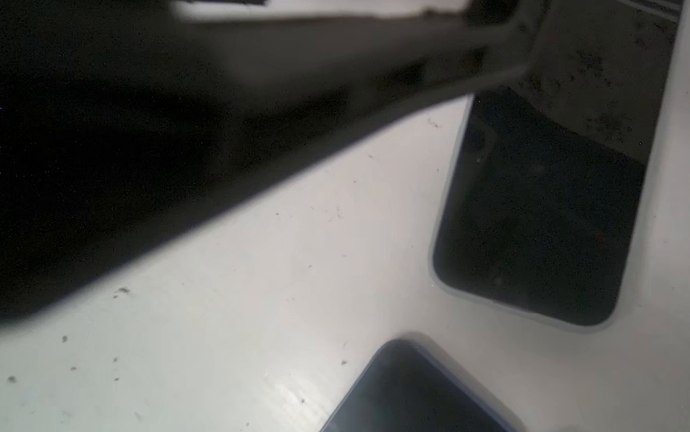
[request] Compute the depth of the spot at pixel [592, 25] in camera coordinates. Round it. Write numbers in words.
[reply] Fifteen centimetres
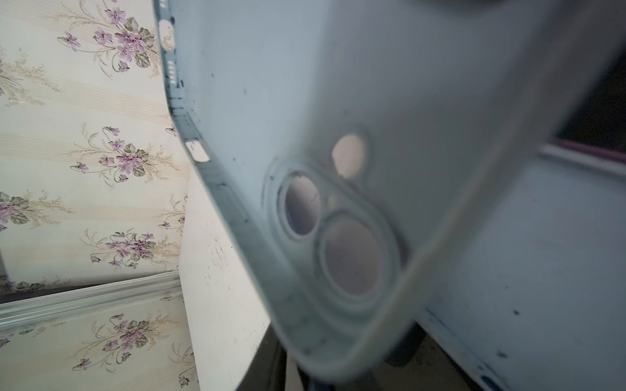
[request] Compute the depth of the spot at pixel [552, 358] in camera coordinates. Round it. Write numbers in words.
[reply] Seven centimetres
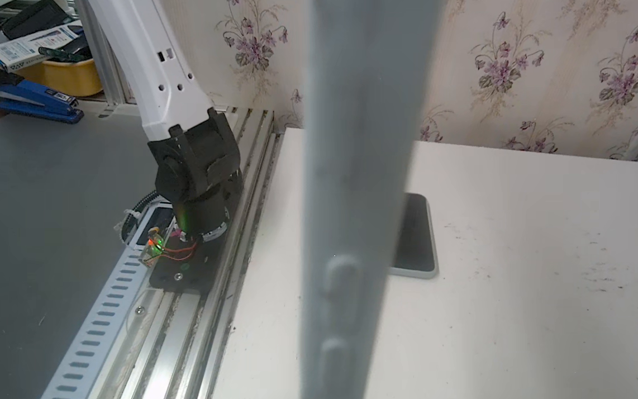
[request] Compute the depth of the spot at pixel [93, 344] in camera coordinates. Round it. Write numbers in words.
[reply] Thirty-eight centimetres
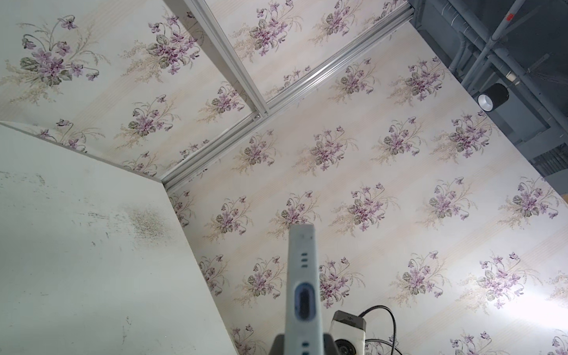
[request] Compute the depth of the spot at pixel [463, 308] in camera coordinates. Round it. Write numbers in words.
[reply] Sixty-five centimetres
